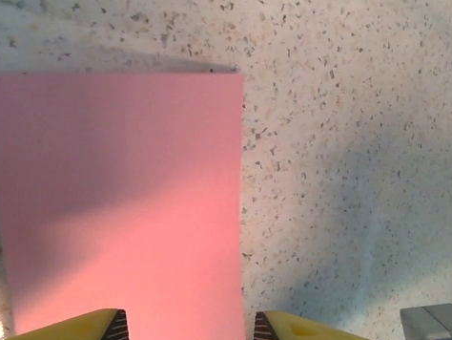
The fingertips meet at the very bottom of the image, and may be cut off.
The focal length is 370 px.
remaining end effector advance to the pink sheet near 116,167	4.4 centimetres
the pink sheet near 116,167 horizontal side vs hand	Left
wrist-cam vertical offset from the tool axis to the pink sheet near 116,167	2.4 centimetres up
